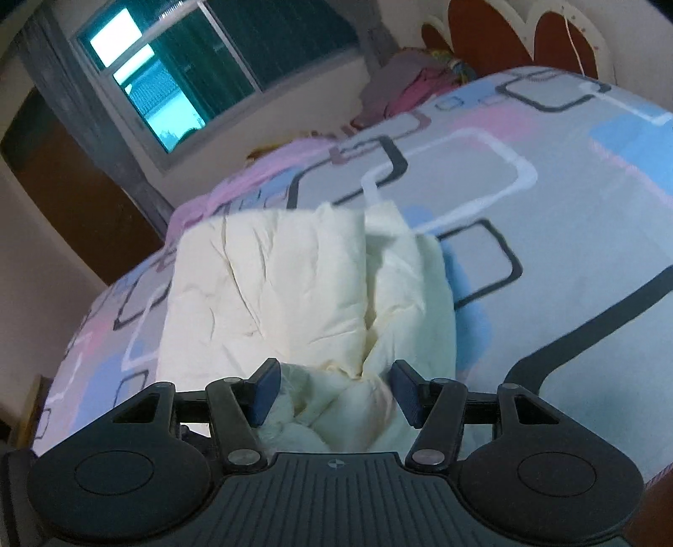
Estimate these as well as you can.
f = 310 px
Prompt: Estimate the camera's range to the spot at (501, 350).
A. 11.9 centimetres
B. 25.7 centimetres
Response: B.

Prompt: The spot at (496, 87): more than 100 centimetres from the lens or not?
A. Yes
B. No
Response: B.

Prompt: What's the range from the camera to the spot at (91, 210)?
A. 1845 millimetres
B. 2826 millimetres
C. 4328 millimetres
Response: A.

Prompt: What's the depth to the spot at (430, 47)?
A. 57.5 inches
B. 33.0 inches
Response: A.

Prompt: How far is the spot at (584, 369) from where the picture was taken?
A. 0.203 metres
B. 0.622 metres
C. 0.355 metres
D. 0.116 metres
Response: A.

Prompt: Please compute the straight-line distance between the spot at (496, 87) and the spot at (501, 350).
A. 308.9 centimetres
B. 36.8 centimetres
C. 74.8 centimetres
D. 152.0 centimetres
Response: C.

